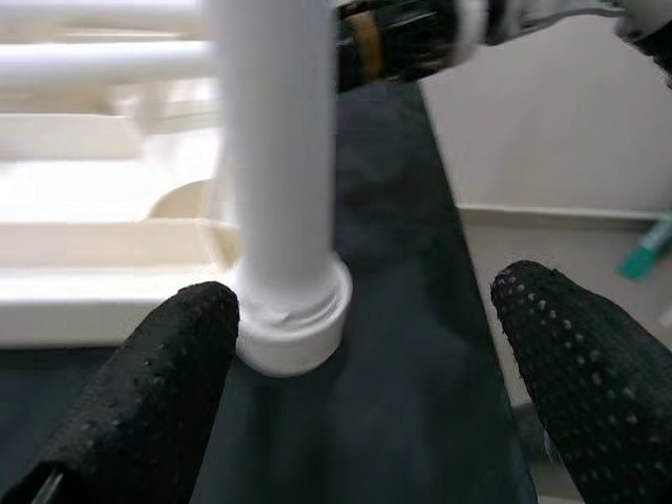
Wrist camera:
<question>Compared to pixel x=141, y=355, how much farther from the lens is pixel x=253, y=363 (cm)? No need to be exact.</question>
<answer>It's 15 centimeters deeper.</answer>
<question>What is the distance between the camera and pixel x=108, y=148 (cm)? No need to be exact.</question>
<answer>The camera is 31 centimeters from pixel x=108, y=148.</answer>
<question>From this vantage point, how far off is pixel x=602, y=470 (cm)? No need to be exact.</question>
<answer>Looks like 7 centimeters.</answer>
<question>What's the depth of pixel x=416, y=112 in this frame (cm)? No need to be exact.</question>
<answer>41 centimeters, roughly.</answer>
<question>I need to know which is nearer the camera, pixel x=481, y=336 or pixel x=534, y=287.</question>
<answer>Pixel x=534, y=287, by the look of it.</answer>
